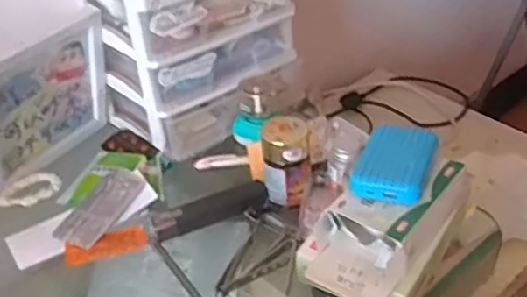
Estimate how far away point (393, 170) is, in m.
0.585
